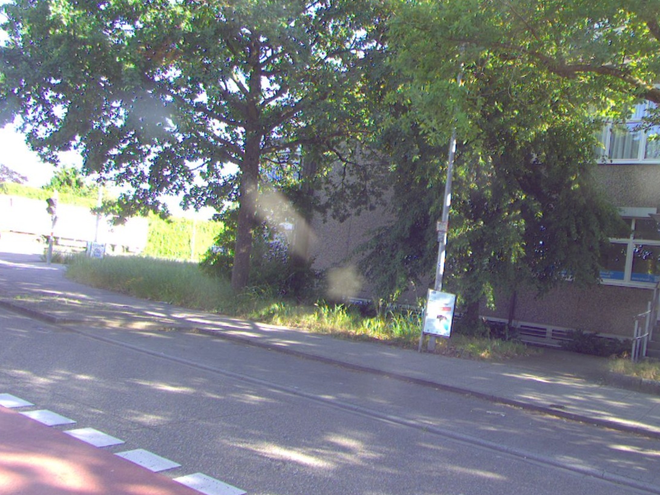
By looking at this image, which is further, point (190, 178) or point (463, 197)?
point (190, 178)

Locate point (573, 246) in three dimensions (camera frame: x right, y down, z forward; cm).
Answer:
(608, -5, 1429)

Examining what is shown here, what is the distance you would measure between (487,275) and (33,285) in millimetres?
12801

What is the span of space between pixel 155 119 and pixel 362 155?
7.13 metres

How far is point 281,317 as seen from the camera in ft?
47.3

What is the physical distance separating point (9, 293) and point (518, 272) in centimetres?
1229

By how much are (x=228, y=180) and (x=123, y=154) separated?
3554 millimetres

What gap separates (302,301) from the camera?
19.4m

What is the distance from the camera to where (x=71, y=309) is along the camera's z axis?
13254 mm

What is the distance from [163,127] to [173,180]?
196 inches

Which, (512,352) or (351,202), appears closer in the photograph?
(512,352)

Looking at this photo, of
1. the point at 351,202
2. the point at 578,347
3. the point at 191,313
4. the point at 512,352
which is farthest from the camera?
the point at 351,202

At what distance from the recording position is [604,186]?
60.4ft

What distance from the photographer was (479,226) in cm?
1397

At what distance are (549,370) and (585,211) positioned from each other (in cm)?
475

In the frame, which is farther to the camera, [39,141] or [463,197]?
[39,141]

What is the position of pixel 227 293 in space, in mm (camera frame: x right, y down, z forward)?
(-2693, 1203, 16618)

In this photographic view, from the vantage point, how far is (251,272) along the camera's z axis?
19395 millimetres

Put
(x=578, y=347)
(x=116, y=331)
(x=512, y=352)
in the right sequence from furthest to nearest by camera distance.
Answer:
(x=578, y=347), (x=512, y=352), (x=116, y=331)

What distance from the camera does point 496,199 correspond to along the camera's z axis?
541 inches

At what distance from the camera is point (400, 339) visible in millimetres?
12483

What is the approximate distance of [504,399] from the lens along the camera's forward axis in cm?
812

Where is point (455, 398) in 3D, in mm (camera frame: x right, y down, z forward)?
(1775, 2057, 8219)
